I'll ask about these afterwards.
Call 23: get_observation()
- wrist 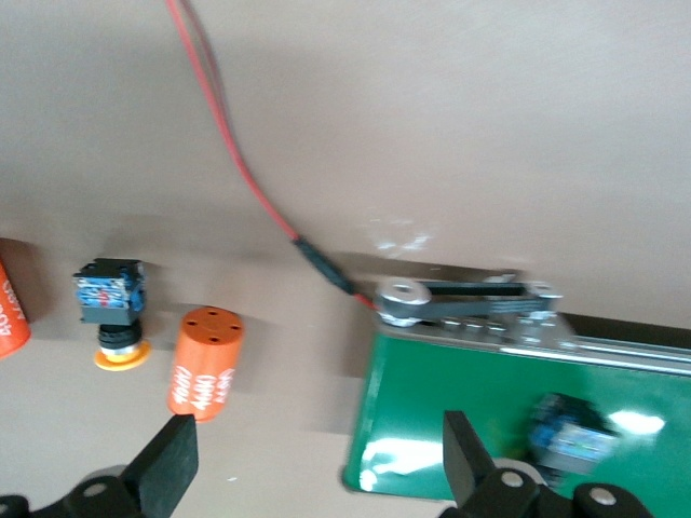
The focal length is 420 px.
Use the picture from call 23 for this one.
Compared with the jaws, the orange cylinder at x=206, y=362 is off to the left.
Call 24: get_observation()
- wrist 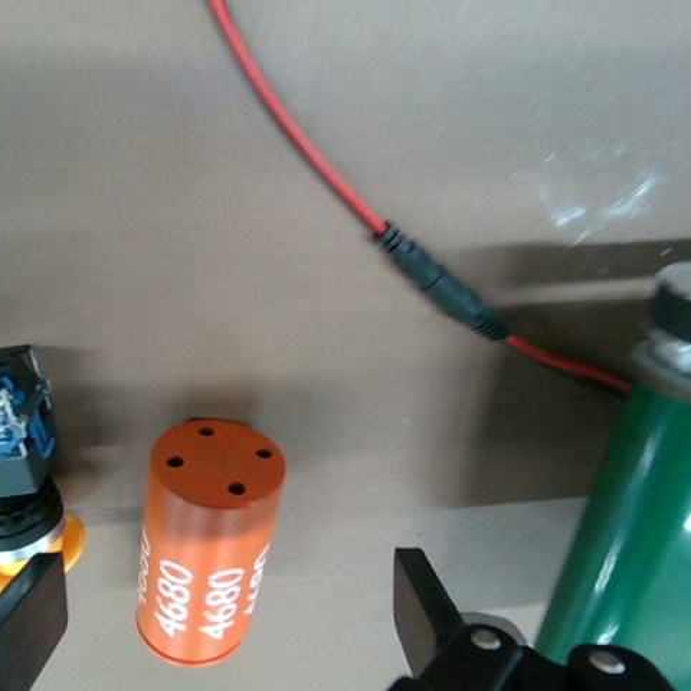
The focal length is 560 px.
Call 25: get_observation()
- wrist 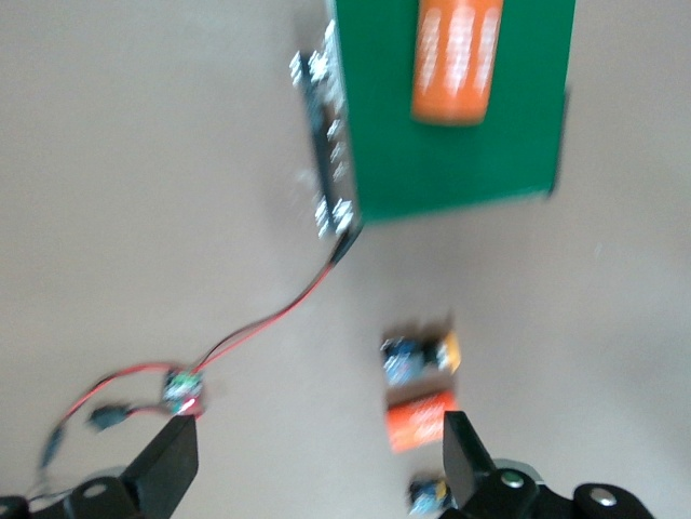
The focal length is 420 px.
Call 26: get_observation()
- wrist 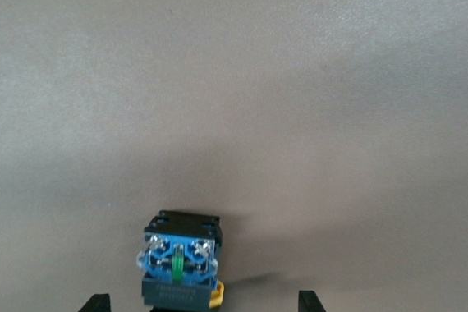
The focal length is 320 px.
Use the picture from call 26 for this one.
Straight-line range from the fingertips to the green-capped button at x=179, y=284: 3.2 centimeters.
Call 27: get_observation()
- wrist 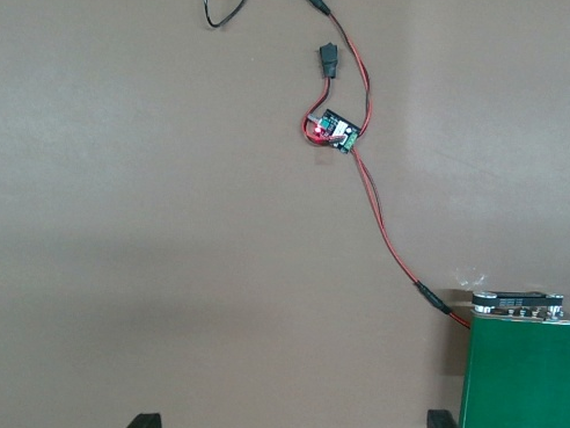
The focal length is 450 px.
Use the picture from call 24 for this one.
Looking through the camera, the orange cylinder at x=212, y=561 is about 17.9 centimeters away.
